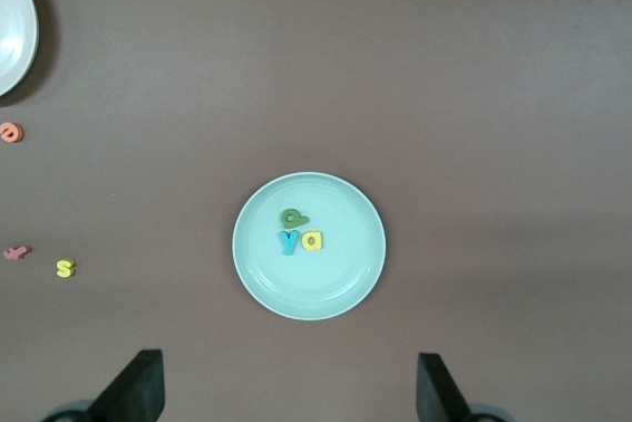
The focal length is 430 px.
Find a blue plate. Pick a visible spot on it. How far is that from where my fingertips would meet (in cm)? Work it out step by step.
Where the fingertips would meet: pixel (294, 362), depth ≈ 16.4 cm
Blue plate: pixel (313, 267), depth ≈ 58.5 cm
Ahead = object depth - fingertip depth = 58.5 - 16.4 = 42.1 cm
Right of the fingertips ≈ -0.1 cm
Down from the fingertips ≈ 2.5 cm
Distance = √(ahead² + right² + down²) = √(42.1² + (-0.1)² + 2.5²) = 42.2 cm
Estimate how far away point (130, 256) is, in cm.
59.5
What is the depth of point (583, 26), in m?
0.53
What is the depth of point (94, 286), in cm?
60.5
